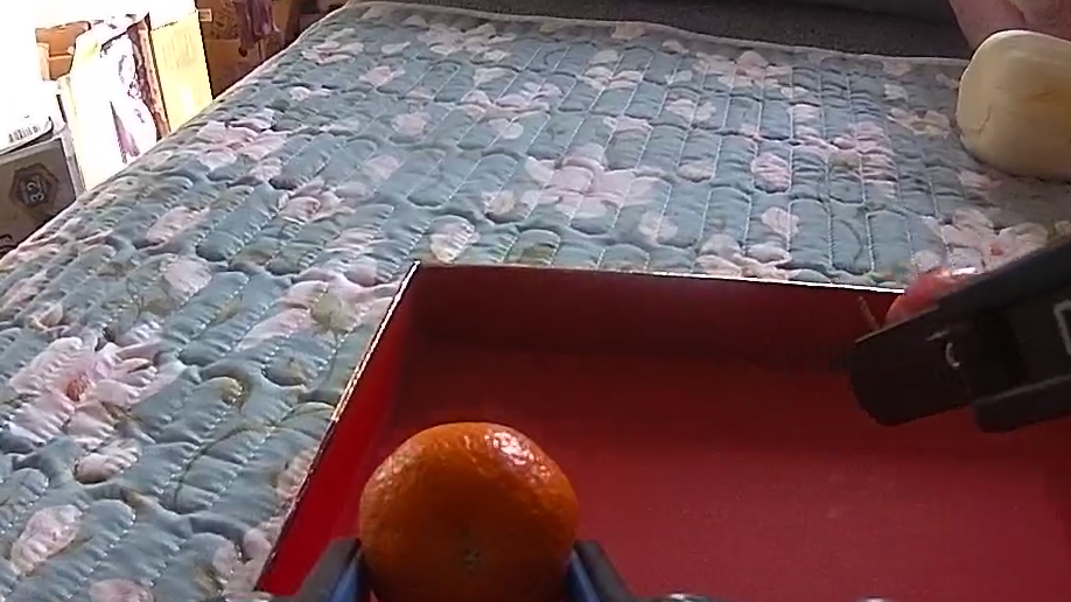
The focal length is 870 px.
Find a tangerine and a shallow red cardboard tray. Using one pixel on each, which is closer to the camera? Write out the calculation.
Tangerine: pixel (469, 517), depth ≈ 13.7 cm
Shallow red cardboard tray: pixel (722, 459), depth ≈ 26.2 cm
Compare the depths: 13.7 < 26.2
Closer: tangerine
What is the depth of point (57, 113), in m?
1.232
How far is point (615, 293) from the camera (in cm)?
28.4
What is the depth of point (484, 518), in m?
0.137
